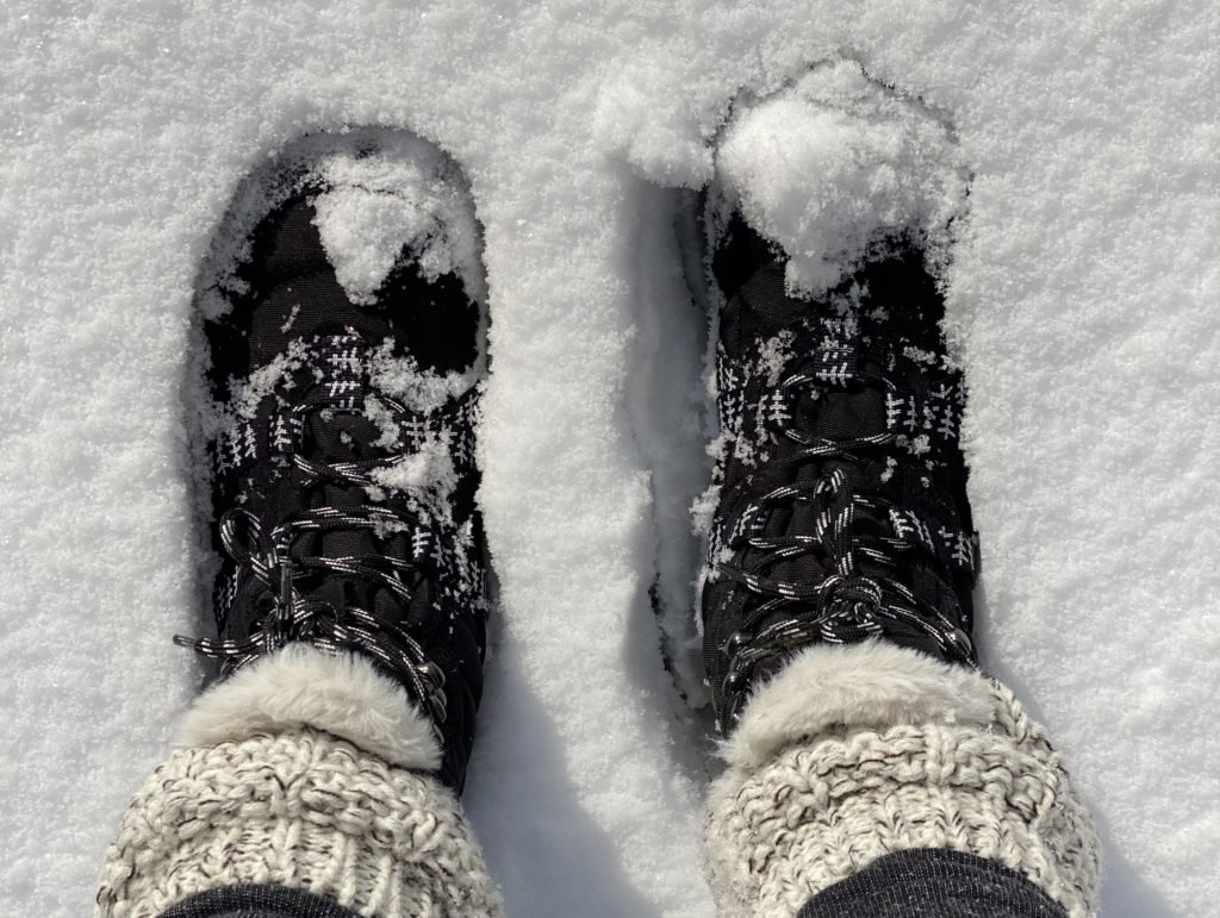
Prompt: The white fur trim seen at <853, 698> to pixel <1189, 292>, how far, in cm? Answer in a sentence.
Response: The Euclidean distance from the white fur trim seen at <853, 698> to pixel <1189, 292> measures 23.2 centimeters.

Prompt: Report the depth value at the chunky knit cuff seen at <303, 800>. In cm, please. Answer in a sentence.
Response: The camera sees the chunky knit cuff seen at <303, 800> at a depth of 46.4 centimeters.

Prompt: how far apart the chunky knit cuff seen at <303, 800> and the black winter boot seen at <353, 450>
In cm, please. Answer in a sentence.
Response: The segment joining the chunky knit cuff seen at <303, 800> and the black winter boot seen at <353, 450> has a length of 16.6 centimeters.

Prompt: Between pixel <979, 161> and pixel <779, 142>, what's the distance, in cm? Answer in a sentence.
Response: The direct distance between pixel <979, 161> and pixel <779, 142> works out to 8.4 centimeters.

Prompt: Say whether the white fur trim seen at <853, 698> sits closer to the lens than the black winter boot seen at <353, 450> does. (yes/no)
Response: yes

